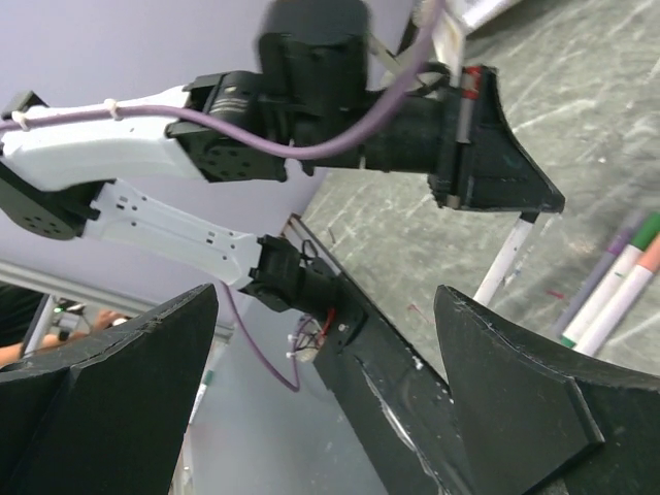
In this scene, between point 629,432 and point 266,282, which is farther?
point 266,282

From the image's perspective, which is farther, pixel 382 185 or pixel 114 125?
pixel 382 185

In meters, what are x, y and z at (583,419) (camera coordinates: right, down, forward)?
(0.035, 0.025, 0.058)

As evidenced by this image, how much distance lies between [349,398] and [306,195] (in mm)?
472

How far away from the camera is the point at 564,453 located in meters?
0.063

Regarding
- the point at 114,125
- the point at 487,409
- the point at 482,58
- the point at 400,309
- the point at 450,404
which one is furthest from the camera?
the point at 482,58

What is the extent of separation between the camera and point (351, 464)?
458 mm

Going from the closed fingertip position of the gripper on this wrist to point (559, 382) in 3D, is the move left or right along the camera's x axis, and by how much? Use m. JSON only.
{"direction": "right", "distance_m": 0.041}

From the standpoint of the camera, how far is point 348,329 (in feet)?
1.805

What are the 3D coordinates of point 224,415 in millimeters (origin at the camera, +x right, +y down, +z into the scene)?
(-216, 322, 765)

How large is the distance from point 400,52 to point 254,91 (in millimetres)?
429

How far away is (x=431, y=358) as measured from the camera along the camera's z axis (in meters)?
0.431

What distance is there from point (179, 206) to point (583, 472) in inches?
31.50

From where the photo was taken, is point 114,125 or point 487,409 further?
point 114,125

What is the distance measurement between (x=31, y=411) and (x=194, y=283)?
82.5 cm

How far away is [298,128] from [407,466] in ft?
1.094

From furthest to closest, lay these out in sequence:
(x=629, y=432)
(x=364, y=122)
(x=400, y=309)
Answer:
1. (x=400, y=309)
2. (x=364, y=122)
3. (x=629, y=432)

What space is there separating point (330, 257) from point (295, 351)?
0.161 meters

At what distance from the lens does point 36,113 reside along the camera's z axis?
0.349 m

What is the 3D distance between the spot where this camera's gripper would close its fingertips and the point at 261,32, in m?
0.165

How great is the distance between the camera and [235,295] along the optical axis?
89.6 cm

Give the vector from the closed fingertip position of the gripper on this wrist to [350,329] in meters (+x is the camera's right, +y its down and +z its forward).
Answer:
(0.022, 0.095, 0.400)

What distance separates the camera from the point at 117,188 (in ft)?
1.436

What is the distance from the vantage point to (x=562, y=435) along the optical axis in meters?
0.063

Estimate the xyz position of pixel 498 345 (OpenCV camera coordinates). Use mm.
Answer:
(36, 22, 89)

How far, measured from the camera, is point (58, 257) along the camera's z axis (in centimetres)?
73.1

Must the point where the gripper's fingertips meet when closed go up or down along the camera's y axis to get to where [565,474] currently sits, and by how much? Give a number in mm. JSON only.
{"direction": "down", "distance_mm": 20}
